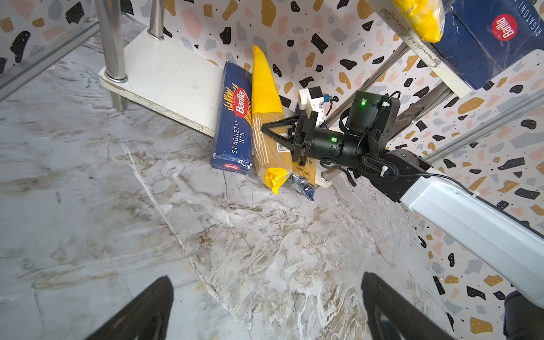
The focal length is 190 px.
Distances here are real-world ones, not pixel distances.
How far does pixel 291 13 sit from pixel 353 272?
2.070ft

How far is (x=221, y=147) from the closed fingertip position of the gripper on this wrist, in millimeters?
264

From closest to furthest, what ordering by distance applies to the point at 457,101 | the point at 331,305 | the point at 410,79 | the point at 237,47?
the point at 331,305 → the point at 237,47 → the point at 410,79 → the point at 457,101

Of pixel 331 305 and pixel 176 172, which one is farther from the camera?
pixel 331 305

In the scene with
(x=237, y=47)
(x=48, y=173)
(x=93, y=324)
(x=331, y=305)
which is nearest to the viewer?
(x=93, y=324)

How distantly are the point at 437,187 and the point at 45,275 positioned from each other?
505mm

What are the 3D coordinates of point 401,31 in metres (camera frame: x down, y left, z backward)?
(-0.161, -0.156, -0.223)

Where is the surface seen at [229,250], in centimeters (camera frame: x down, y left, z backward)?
(12.0, 7.1, -34.5)

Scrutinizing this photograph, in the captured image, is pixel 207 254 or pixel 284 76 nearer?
pixel 207 254

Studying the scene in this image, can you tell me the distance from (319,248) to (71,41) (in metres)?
0.670

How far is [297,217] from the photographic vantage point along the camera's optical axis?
462 millimetres

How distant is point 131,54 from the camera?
0.352m

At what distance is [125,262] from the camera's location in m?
0.266

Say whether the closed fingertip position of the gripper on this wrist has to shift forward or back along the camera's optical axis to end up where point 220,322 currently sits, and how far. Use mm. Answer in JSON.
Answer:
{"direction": "forward", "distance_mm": 195}

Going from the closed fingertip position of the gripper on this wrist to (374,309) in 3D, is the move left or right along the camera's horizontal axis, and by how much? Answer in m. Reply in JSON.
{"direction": "right", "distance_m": 0.047}

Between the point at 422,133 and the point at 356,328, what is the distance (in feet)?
2.335

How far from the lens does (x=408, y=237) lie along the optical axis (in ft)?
2.255

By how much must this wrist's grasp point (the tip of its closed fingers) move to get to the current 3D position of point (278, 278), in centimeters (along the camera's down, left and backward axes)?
(12.8, -1.9, -27.3)

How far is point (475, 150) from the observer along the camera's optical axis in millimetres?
715

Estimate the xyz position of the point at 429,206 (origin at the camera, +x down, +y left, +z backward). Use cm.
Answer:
(3.6, -22.8, -27.0)

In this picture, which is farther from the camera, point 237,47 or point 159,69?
point 237,47

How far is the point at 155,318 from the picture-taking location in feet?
0.257

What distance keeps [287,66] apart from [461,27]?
44.2 cm

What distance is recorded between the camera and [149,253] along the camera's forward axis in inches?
11.18

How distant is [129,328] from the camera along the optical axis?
6.3cm

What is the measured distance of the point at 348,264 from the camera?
1.565 ft

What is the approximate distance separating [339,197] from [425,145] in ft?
1.685
